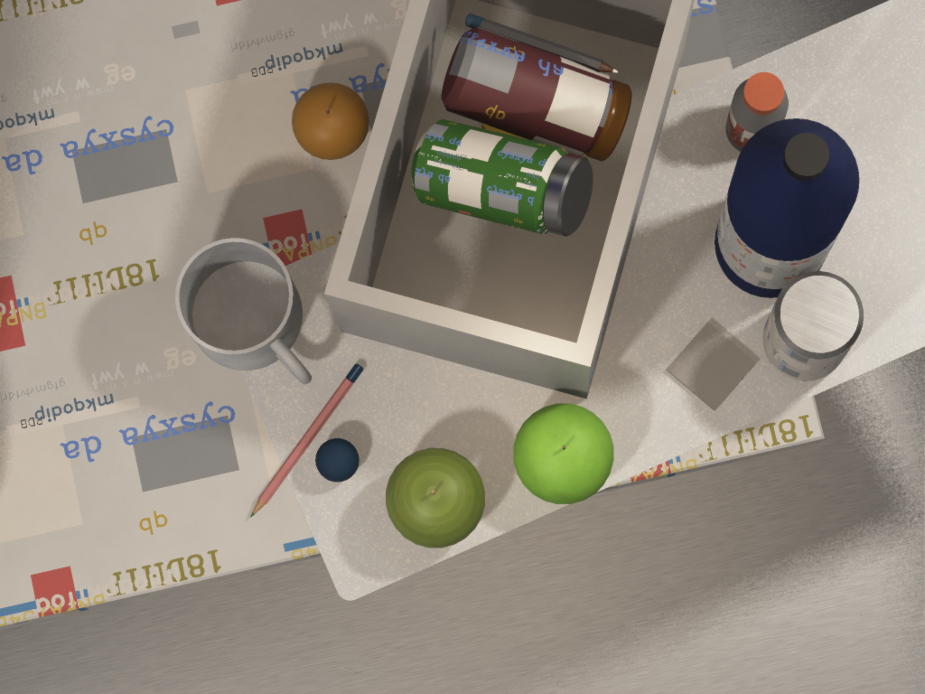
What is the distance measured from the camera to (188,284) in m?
2.14

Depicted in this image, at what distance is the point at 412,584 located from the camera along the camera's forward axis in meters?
2.84

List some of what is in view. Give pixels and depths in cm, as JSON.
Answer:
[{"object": "pencil", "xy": [540, 43], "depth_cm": 208.1}, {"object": "bottle", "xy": [755, 107], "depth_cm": 207.8}]

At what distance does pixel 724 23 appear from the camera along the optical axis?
2.92m

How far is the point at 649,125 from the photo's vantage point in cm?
202.6

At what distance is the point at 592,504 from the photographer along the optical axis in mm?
2844

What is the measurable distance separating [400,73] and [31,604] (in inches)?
20.00

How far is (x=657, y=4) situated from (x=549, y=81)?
0.359 feet

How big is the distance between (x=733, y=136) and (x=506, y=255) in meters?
0.20

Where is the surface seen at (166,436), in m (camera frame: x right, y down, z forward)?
(-0.232, 0.070, 2.173)

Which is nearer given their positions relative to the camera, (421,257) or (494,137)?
(494,137)

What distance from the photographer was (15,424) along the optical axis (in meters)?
2.18

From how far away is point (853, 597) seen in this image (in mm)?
2821

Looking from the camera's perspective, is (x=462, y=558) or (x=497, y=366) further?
(x=462, y=558)

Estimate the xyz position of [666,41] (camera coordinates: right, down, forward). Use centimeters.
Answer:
(14.9, -22.4, 203.5)

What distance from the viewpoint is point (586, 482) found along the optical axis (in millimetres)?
2097

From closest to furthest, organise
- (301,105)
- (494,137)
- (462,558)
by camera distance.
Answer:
(494,137) → (301,105) → (462,558)

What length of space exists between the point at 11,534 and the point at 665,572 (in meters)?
0.87
